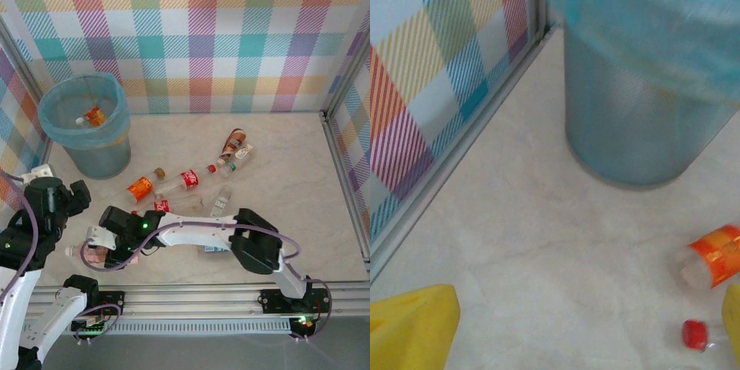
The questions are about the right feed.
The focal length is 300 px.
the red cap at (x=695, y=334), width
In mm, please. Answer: 27 mm
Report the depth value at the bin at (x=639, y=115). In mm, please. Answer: 302 mm
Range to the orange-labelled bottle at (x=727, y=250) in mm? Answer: 354 mm
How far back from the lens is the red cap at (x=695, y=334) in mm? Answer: 321 mm
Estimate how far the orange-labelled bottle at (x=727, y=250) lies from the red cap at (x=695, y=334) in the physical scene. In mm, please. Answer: 103 mm
